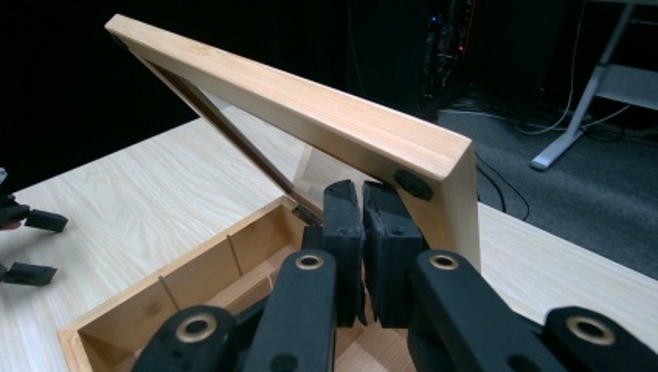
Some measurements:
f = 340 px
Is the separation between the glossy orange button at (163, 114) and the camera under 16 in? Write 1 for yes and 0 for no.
Glossy orange button not found.
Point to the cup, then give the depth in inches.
No cup visible.
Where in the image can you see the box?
(155, 303)
